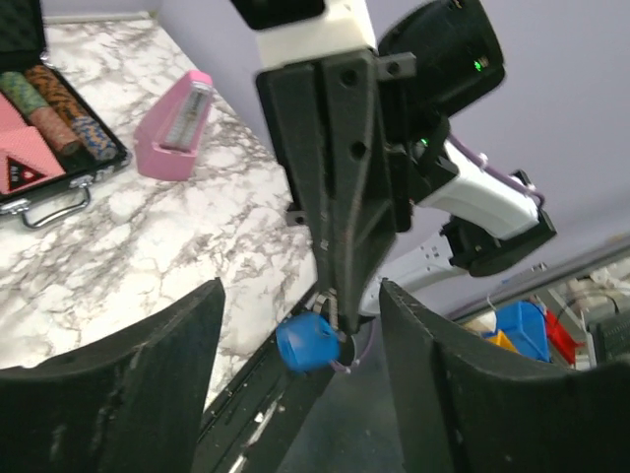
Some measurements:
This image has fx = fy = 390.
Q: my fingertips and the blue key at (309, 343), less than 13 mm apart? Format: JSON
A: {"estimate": false}
